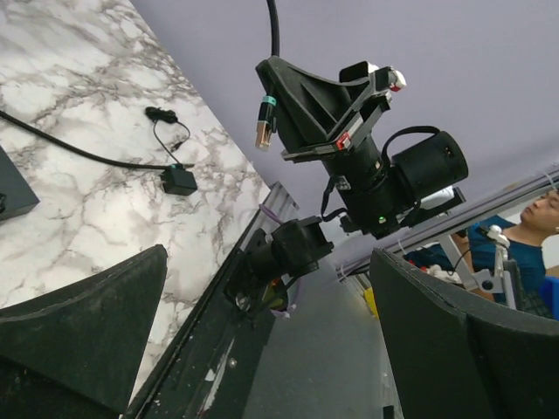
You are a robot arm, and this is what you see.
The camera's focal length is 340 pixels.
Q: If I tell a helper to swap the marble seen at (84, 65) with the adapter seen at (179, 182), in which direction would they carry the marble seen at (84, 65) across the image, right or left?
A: right
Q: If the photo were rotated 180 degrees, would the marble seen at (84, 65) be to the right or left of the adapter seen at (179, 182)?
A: right
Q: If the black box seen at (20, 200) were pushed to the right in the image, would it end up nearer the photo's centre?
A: yes
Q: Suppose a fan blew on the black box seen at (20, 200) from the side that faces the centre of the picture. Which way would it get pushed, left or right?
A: left
